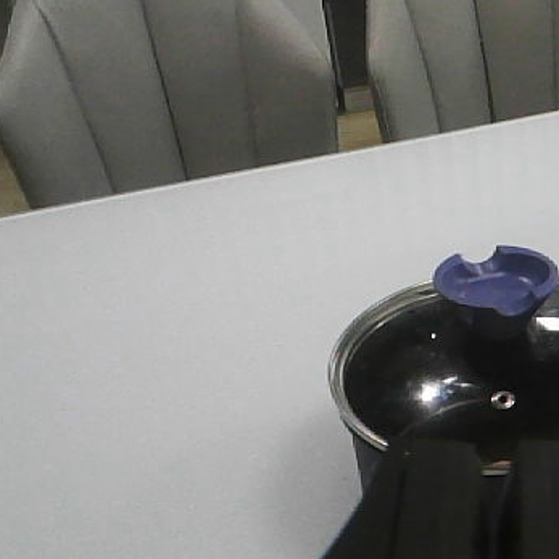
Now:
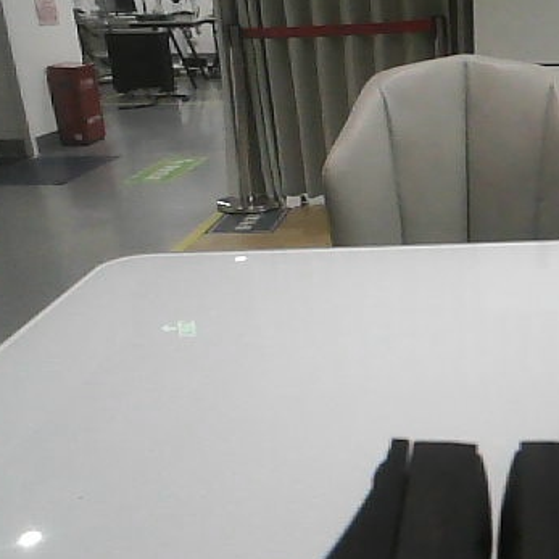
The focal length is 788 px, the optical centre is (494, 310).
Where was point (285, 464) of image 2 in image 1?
[19, 483]
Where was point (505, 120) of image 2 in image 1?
[192, 24]
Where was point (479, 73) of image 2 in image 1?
out of view
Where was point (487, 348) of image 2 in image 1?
[214, 306]
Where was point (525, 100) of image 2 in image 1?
[210, 0]
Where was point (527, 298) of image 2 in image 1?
[248, 240]
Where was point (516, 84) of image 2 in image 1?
out of view
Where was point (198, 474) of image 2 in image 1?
out of view
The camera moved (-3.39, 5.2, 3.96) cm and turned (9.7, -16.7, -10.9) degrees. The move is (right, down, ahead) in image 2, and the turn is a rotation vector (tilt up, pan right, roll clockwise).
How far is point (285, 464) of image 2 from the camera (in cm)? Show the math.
Match in image 1: (19, 483)
Lens distortion: too large to triangulate
Depth ≈ 47.6 cm
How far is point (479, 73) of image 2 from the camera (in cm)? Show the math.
Match in image 1: out of view, so can't triangulate
Depth ≈ 134.6 cm
